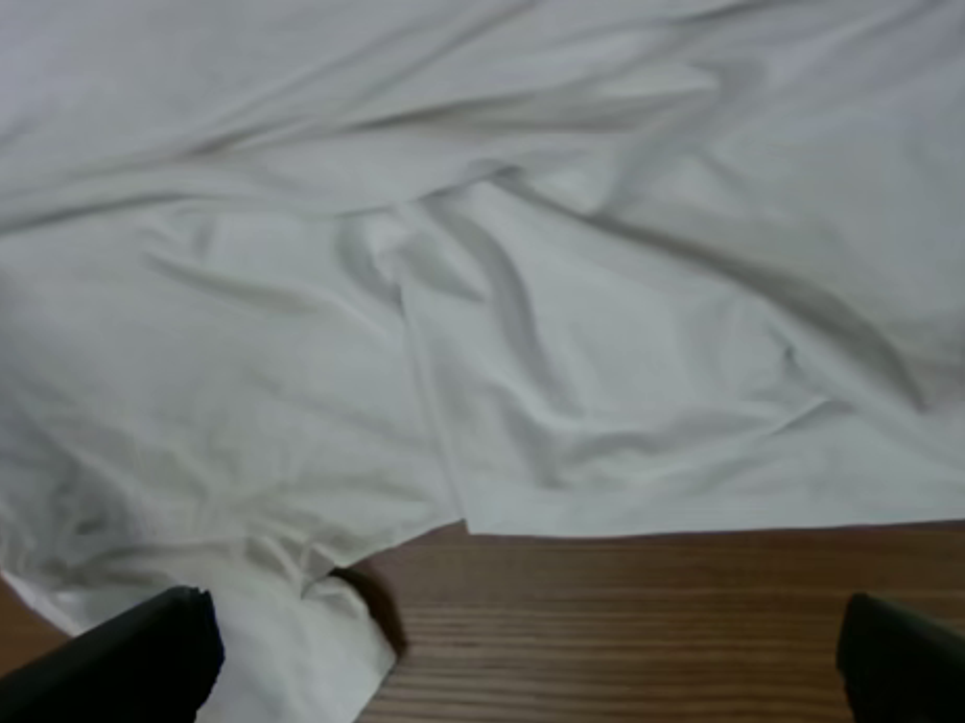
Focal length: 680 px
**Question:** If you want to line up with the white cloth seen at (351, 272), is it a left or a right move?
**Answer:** left

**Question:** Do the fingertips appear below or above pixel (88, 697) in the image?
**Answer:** above

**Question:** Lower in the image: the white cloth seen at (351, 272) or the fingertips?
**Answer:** the fingertips

